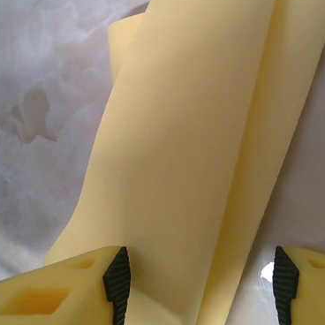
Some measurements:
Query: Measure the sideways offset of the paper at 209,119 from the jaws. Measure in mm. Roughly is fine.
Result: 2 to the right
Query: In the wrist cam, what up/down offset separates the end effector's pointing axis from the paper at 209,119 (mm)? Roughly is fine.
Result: 35 up
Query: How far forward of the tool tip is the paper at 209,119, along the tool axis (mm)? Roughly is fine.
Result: 15
